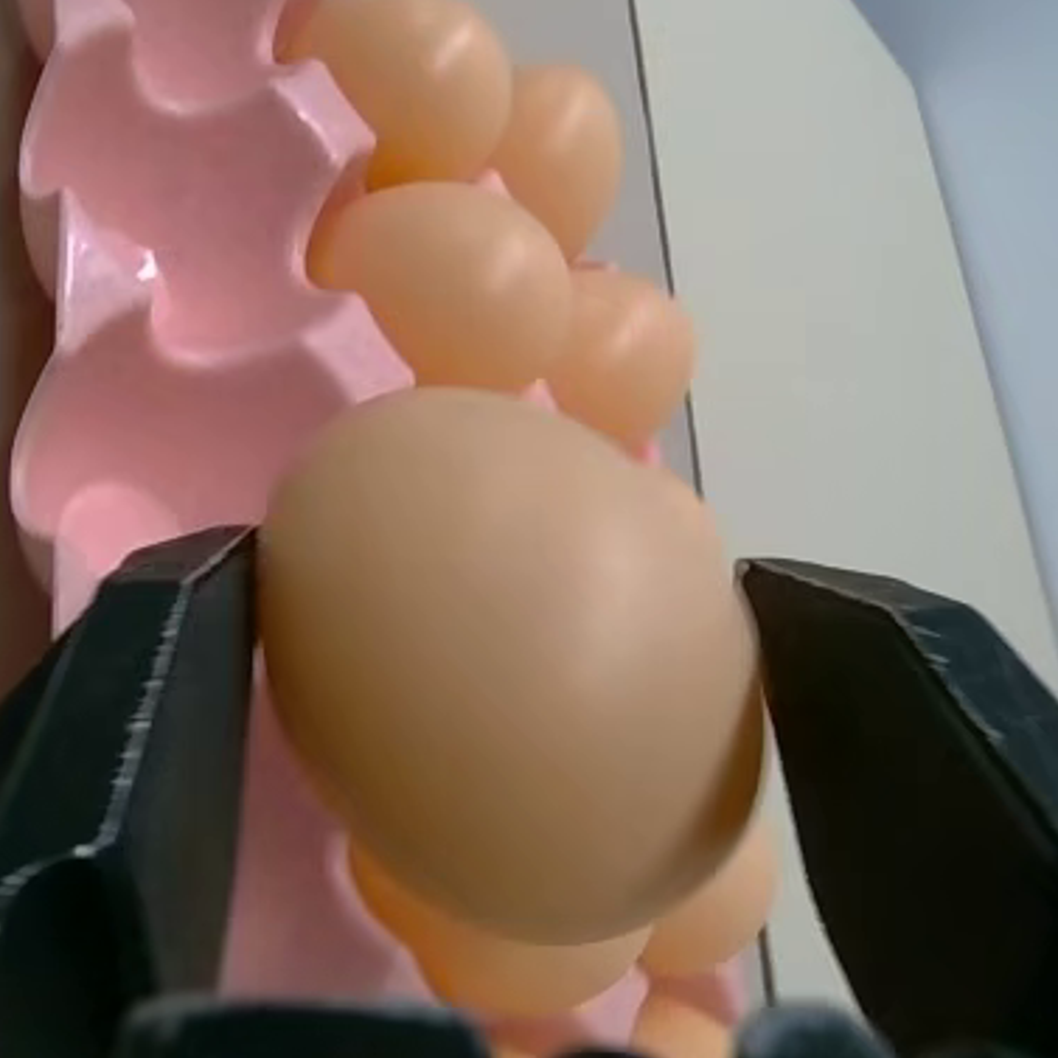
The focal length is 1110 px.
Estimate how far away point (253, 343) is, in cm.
15.1
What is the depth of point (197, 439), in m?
0.15
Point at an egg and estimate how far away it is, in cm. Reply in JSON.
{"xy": [506, 632], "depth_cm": 8.3}
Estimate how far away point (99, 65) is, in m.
0.16
